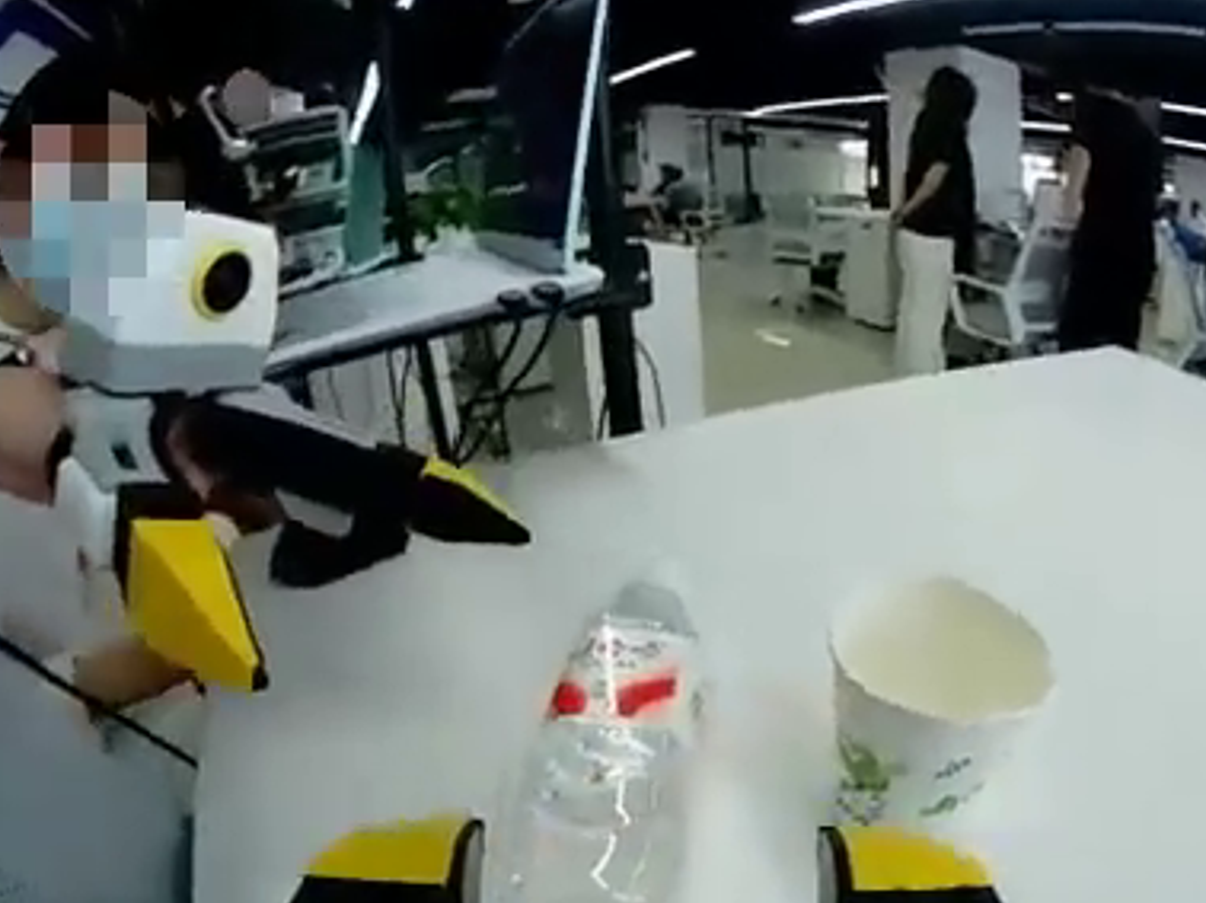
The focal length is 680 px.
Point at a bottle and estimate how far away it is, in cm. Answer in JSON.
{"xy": [591, 840], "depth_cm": 17.4}
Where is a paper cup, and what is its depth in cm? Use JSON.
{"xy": [945, 678], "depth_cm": 20.2}
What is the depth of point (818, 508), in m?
0.438
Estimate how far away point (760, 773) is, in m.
0.252
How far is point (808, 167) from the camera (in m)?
4.772
